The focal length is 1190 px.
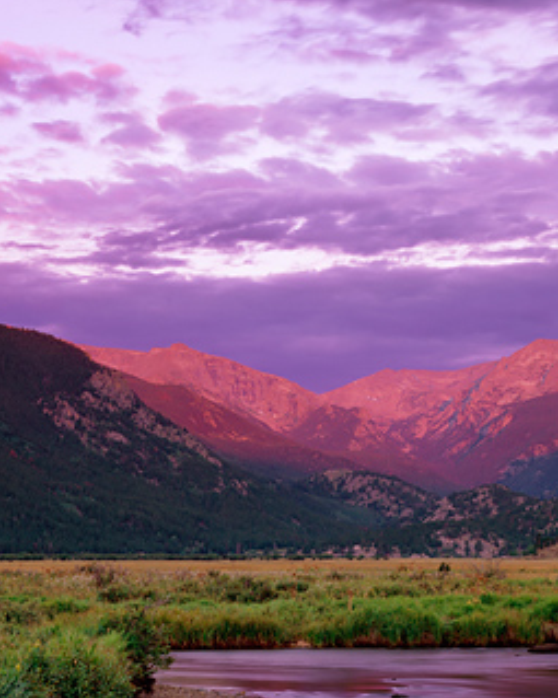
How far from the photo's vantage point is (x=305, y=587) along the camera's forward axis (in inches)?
2967

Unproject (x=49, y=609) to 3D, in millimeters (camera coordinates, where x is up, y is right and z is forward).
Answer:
(-11422, -10004, 51531)

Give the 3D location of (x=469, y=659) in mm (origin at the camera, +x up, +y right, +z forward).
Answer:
(-12662, 7725, 47043)

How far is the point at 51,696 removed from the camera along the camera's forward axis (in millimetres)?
26265

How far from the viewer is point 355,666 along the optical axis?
4518cm

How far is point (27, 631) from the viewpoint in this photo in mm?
33787

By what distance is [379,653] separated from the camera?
169 feet

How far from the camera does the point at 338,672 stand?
139 feet

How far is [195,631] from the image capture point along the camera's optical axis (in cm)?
5475

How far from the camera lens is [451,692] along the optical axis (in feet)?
118

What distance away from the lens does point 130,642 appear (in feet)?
107
